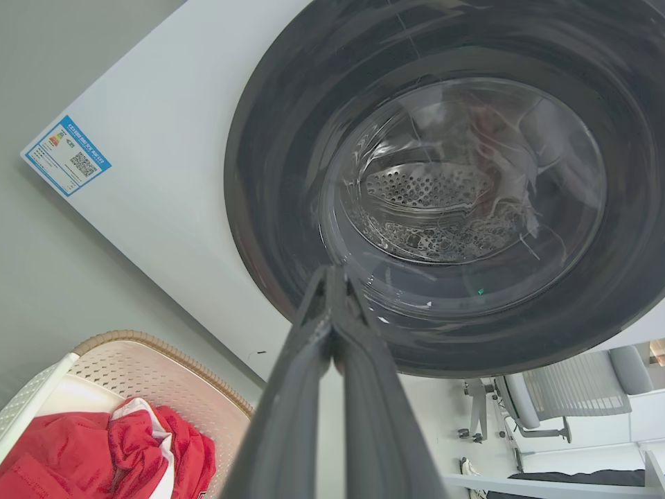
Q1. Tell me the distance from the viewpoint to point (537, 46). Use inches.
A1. 10.7 in

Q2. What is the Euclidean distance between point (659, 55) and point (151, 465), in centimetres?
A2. 64.7 cm

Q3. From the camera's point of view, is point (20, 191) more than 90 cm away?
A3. Nope

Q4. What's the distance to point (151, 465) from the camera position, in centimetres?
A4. 39.9 cm

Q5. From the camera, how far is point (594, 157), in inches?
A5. 12.4 in

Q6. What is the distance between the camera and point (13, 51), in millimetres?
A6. 486 mm

